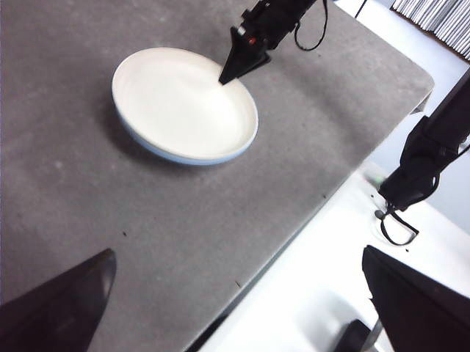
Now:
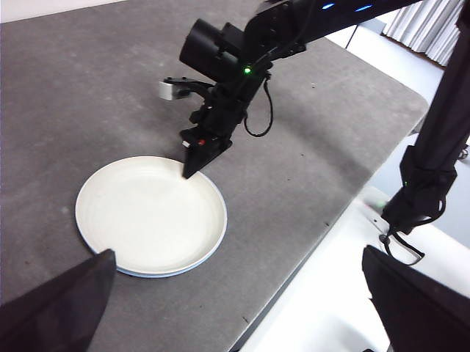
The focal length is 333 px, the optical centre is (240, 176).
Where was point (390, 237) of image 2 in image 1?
[386, 214]
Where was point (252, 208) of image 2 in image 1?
[250, 176]
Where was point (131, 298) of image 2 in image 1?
[125, 256]
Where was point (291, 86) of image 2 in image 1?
[297, 54]
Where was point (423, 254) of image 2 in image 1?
[417, 232]
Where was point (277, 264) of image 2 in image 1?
[273, 232]
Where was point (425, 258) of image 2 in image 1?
[419, 235]
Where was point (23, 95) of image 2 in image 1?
[16, 43]
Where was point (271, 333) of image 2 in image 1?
[262, 298]
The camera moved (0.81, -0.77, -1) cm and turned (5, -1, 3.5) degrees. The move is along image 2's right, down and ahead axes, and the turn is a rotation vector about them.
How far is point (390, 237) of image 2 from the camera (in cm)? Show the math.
In image 1: (386, 214)
Lens distortion: small
Corrected for the turn = (386, 214) rotated by (-5, 1, -3.5) degrees = (398, 235)
Parallax in x = 398 - 390 = 8 px, too small to triangulate
Estimated depth ≈ 57.3 cm
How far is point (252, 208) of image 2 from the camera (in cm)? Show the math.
In image 1: (250, 176)
Lens distortion: small
Corrected for the turn = (250, 176) rotated by (-5, 1, -3.5) degrees = (257, 204)
Parallax in x = 257 - 252 = 5 px, too small to triangulate
Estimated depth ≈ 55.3 cm
